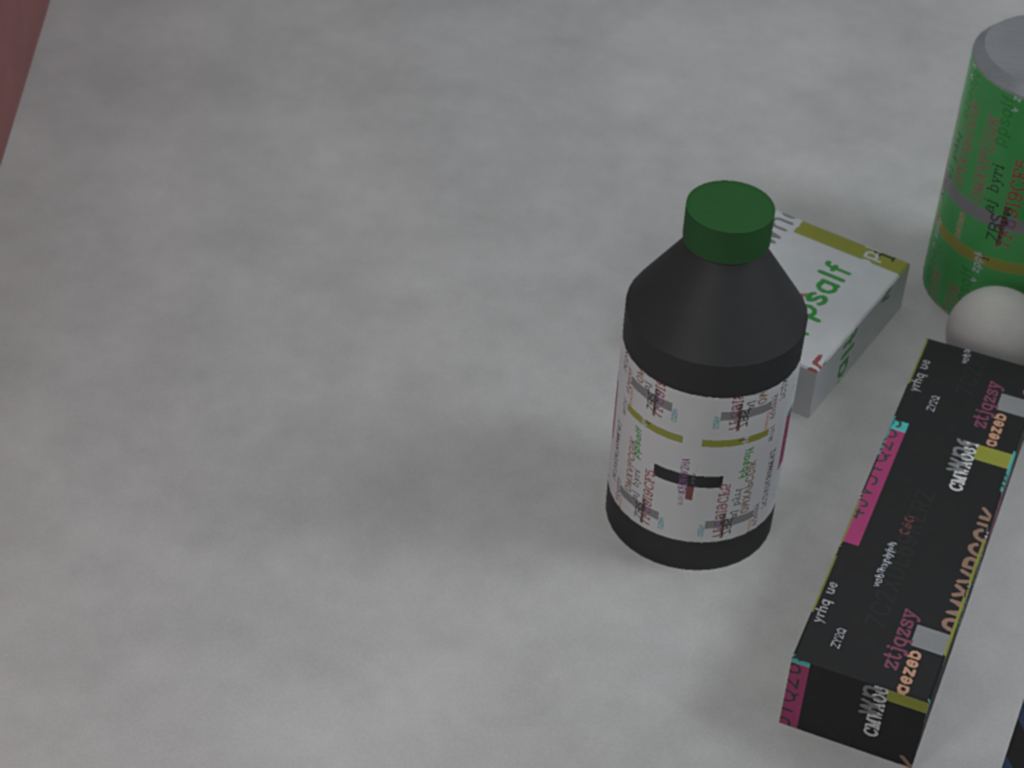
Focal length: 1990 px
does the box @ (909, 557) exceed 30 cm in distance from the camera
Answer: yes
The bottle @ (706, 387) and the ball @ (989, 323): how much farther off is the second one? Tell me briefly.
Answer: Depth-wise, the ball @ (989, 323) exceeds the bottle @ (706, 387) by 12.0 cm.
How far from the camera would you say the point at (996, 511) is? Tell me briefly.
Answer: The point at (996, 511) lies at roughly 72.9 cm from the camera.
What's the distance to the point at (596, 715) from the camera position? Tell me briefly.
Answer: The point at (596, 715) appears at a camera distance of 68.3 cm.
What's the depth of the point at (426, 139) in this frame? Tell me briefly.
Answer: The z-distance from the camera to the point at (426, 139) is 94.1 cm.
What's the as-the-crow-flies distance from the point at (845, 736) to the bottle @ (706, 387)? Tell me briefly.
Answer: Going straight from the point at (845, 736) to the bottle @ (706, 387) covers 12.7 cm.
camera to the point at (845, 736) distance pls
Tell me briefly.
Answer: The z-distance from the camera to the point at (845, 736) is 67.3 cm.
